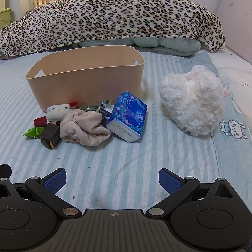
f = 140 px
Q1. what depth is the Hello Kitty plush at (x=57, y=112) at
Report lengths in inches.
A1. The camera is 11.3 in from the Hello Kitty plush at (x=57, y=112).

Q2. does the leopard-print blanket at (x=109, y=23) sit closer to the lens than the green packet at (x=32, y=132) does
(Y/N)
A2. N

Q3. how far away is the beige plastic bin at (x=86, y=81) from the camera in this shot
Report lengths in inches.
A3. 11.6 in from the camera.

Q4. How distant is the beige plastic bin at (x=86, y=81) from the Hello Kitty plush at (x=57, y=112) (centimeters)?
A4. Close to 9.2 cm.

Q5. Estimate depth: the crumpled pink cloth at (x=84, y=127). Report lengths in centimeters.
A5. The depth is 24.5 cm.

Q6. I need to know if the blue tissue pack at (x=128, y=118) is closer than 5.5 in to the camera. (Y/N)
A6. N

